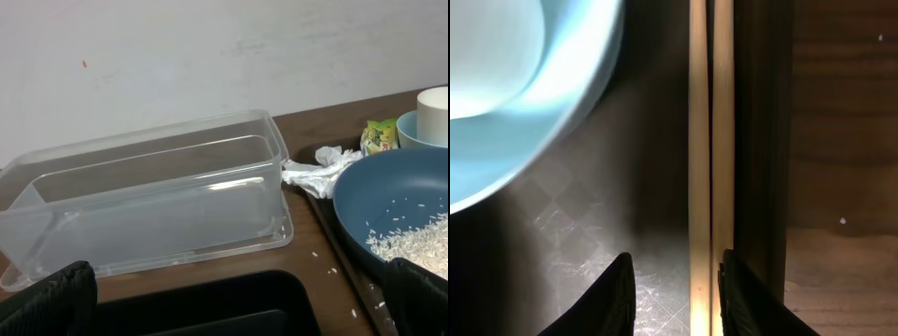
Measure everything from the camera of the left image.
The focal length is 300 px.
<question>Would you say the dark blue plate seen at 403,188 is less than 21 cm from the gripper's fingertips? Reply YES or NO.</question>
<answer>NO.</answer>
